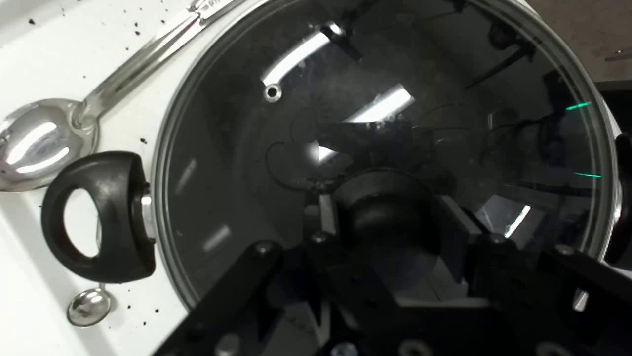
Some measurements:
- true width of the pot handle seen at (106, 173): 5.8 cm
